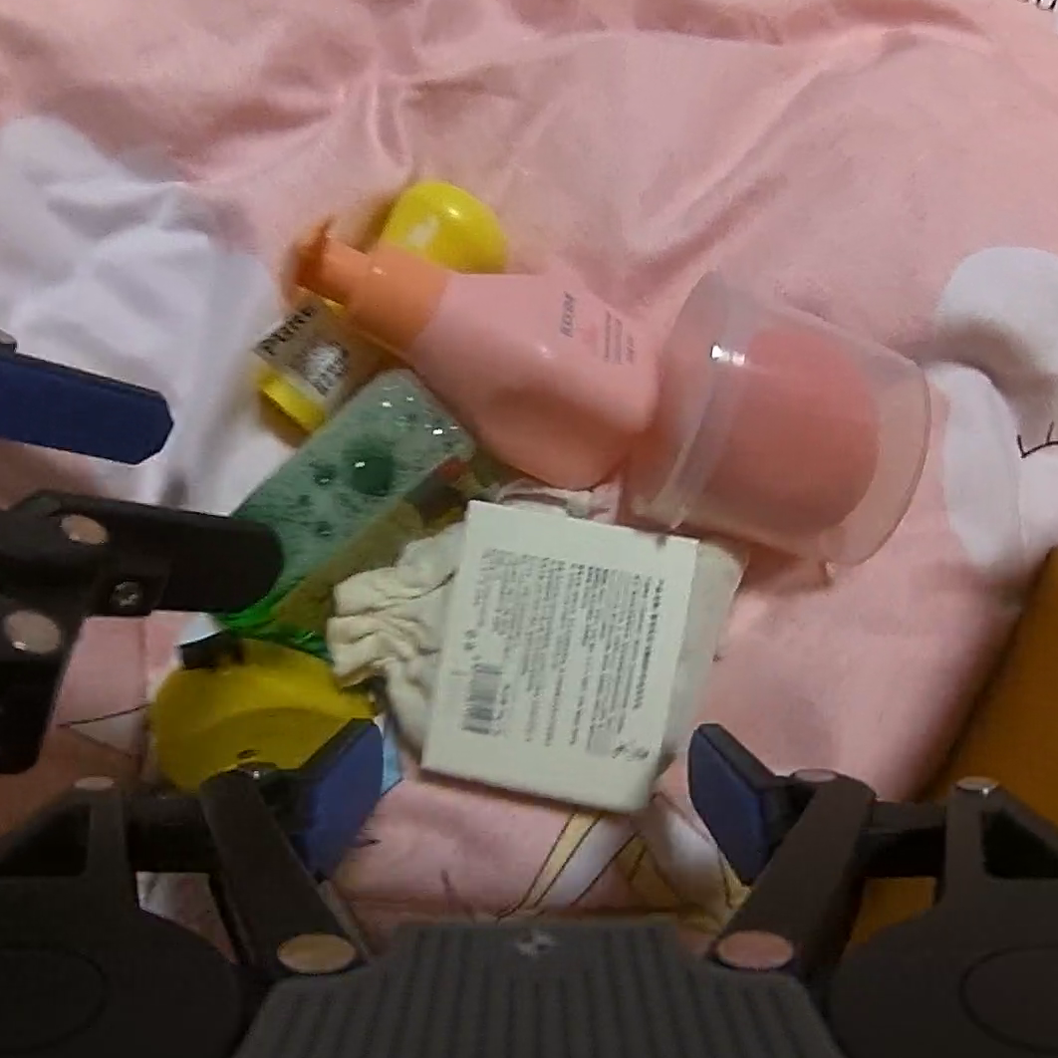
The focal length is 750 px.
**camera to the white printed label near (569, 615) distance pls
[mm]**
178 millimetres

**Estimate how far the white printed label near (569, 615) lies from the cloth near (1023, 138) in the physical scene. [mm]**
237 millimetres

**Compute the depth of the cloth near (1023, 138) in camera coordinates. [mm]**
195 millimetres

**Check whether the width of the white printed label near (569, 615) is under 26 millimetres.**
no

